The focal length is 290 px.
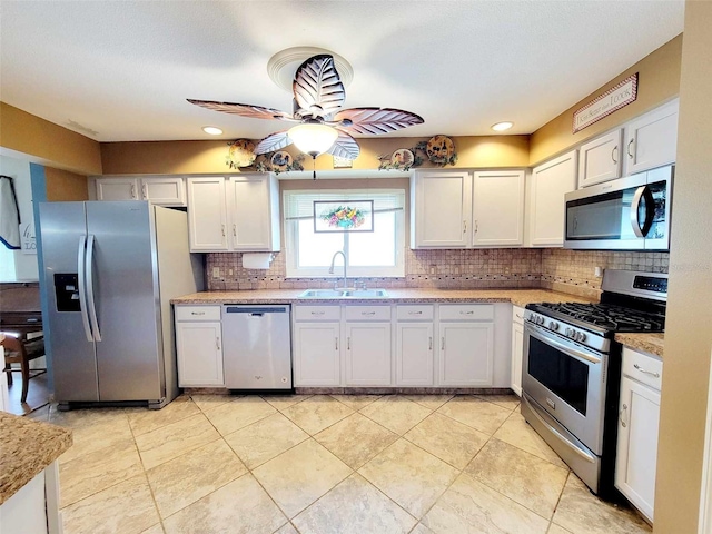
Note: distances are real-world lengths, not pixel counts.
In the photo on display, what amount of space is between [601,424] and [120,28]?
3.14m

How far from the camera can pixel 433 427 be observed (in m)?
2.17

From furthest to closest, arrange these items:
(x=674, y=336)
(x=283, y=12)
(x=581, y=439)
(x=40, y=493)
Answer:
(x=581, y=439)
(x=283, y=12)
(x=674, y=336)
(x=40, y=493)

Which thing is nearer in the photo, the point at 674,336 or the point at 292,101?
the point at 674,336

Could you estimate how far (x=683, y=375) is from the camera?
3.13ft

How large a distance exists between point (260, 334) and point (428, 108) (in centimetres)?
236

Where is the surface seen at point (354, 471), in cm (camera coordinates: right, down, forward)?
(-1, 124, 175)

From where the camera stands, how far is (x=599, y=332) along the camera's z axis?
59.9 inches

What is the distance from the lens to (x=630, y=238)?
1.65 metres

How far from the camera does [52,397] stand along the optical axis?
2508mm

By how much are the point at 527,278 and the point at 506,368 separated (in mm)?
1038

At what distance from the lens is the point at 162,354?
8.27 feet

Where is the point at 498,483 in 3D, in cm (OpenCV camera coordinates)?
(82, 124, 166)

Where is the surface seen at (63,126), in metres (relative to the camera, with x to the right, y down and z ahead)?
(-2.47, -1.19, 2.44)

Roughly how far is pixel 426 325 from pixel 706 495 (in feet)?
5.81

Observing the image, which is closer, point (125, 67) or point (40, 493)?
point (40, 493)

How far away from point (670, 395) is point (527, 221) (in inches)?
79.9

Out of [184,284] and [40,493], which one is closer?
[40,493]

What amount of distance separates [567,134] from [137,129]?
3591 millimetres

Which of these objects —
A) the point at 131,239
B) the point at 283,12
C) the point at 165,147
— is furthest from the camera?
the point at 165,147

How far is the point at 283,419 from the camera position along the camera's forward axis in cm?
229

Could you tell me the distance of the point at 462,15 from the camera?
4.39ft

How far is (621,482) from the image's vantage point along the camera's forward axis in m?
1.48
